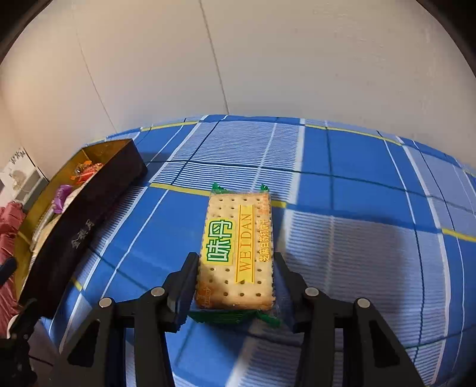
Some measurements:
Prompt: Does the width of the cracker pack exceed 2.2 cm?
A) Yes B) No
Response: A)

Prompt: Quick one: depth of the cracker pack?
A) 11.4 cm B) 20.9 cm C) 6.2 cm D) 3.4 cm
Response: A)

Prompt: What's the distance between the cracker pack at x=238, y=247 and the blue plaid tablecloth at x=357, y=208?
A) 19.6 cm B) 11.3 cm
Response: B)

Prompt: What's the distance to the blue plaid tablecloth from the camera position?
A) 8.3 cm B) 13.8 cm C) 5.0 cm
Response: B)

